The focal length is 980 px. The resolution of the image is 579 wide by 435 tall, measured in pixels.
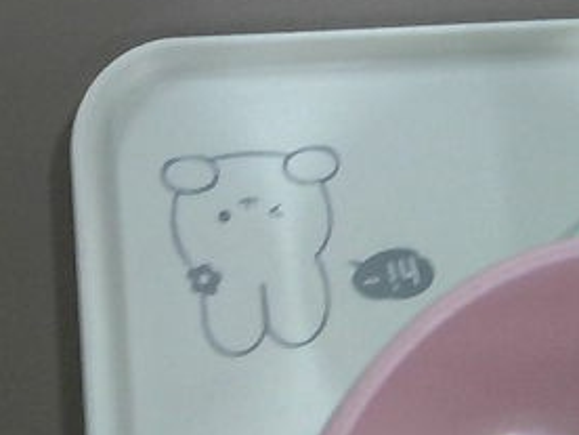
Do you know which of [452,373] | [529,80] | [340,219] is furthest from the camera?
[529,80]

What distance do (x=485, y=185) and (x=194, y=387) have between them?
121 mm

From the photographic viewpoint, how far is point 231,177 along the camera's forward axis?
31.6 cm

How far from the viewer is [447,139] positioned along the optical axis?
1.116ft

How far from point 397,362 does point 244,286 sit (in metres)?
0.136

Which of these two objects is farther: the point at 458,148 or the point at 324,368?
the point at 458,148

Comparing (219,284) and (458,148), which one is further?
(458,148)

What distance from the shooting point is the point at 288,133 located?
32.3 centimetres

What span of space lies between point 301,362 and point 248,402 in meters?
0.021

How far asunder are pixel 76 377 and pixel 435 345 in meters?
0.143

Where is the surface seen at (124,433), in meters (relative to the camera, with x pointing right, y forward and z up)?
(-0.049, 0.295, -0.064)

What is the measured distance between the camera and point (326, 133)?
0.327 metres

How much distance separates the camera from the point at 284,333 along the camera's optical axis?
314 mm

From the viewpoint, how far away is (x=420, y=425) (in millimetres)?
201

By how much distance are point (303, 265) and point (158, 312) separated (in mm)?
49

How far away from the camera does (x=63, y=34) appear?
0.307 metres

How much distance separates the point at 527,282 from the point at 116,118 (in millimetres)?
161

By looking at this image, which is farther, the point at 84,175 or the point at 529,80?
the point at 529,80

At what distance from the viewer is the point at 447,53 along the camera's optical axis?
34.4cm

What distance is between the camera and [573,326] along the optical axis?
0.198m

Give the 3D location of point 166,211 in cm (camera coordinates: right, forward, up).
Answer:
(-3.9, 30.8, 0.2)

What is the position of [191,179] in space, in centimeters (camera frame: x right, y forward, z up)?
(-3.1, 31.2, 1.2)

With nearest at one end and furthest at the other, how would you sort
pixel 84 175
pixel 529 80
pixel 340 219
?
pixel 84 175 → pixel 340 219 → pixel 529 80
